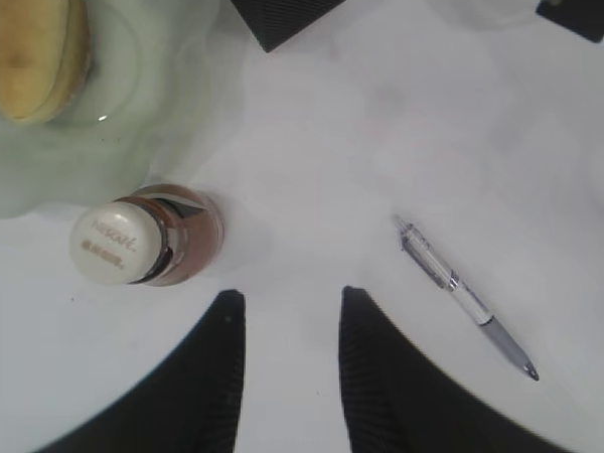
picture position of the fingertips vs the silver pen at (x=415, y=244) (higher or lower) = lower
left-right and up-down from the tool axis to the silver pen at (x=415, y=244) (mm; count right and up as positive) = 89, -83
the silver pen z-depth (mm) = 346
